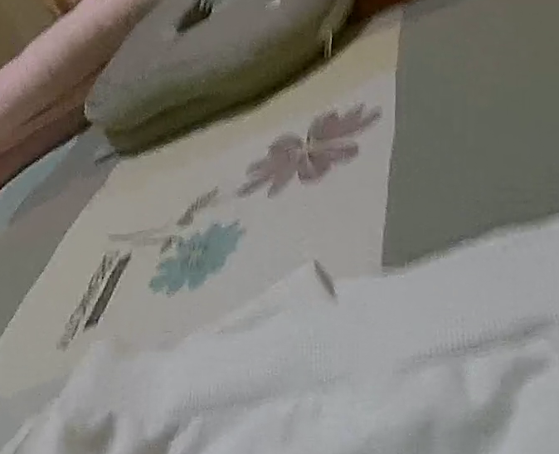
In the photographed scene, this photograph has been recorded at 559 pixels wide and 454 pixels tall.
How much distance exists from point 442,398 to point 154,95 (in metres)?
0.51

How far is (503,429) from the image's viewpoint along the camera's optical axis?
0.15 m

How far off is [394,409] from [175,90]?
1.575 feet

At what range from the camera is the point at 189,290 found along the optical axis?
0.36 meters

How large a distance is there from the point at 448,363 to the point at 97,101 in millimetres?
576

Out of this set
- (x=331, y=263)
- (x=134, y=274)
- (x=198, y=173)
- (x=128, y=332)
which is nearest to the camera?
(x=331, y=263)

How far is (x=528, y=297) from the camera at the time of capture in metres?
0.19

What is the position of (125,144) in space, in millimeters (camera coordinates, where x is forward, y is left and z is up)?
(670, 168, 95)

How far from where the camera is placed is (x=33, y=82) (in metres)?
0.96

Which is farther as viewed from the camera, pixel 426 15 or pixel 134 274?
pixel 426 15

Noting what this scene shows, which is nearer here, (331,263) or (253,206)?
(331,263)

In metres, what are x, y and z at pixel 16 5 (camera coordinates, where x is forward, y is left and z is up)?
(2.657, 1.239, 1.122)

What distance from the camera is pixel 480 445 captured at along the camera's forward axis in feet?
0.51

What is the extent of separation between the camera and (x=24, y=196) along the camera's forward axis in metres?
0.90

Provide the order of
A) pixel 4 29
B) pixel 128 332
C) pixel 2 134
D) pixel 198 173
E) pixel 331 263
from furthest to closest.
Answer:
1. pixel 4 29
2. pixel 2 134
3. pixel 198 173
4. pixel 128 332
5. pixel 331 263

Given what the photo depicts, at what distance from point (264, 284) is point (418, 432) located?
0.16m

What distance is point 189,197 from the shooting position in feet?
1.58

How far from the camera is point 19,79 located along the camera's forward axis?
3.209 feet

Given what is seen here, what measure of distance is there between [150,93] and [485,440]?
0.53 m

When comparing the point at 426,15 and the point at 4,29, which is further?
the point at 4,29

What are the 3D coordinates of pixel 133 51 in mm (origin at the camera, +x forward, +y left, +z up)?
(693, 168, 210)

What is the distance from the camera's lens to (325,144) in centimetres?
42.2

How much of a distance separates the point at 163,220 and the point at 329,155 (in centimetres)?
14.6
